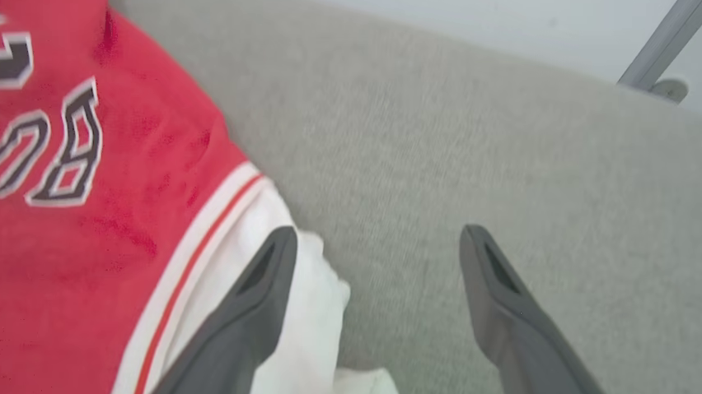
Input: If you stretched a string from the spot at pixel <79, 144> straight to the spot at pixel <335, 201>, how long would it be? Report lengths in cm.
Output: My estimate is 14.2 cm.
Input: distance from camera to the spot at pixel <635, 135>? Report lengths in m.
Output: It's about 0.279 m away.
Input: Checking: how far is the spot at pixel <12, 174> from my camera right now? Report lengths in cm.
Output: It's about 21.4 cm away.
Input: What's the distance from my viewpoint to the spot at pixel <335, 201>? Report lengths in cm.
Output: 22.7 cm, roughly.
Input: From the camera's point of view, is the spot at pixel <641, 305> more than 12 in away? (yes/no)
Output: no
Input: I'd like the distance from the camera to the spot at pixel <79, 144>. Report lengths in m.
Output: Approximately 0.222 m.
